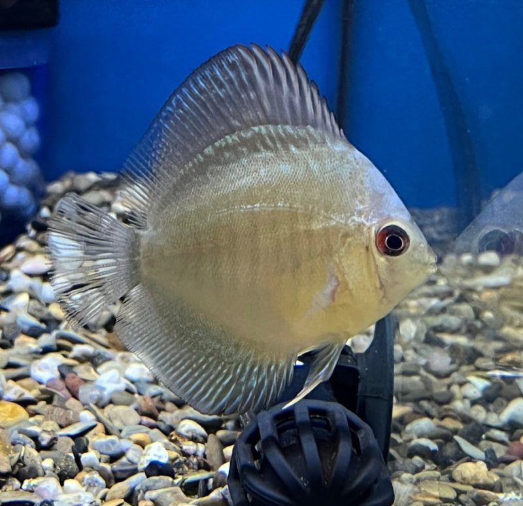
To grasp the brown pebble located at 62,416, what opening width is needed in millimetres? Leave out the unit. 7
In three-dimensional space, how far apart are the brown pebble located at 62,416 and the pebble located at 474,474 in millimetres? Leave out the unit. 162
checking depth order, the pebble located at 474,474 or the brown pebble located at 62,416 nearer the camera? pebble
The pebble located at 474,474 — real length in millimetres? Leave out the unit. 15
